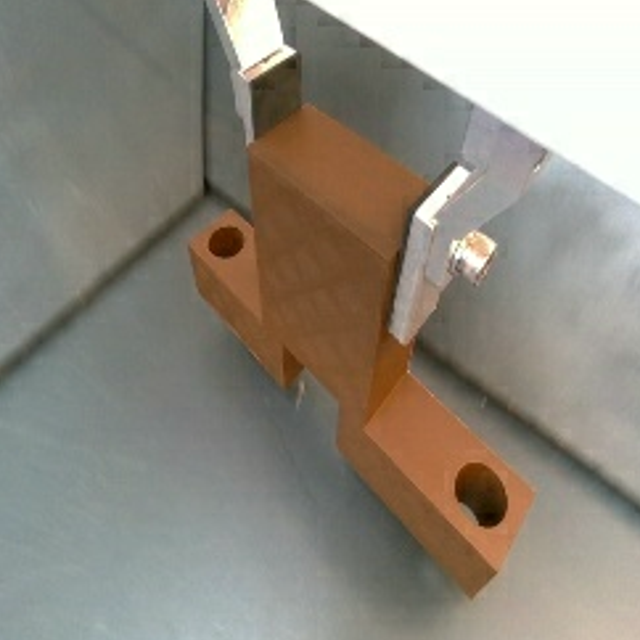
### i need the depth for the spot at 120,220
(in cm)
27.3

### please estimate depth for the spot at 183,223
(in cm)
30.1

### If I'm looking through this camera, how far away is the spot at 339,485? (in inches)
8.1

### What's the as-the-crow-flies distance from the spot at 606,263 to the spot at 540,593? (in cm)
11.9

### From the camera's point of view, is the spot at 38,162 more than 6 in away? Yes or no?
Yes

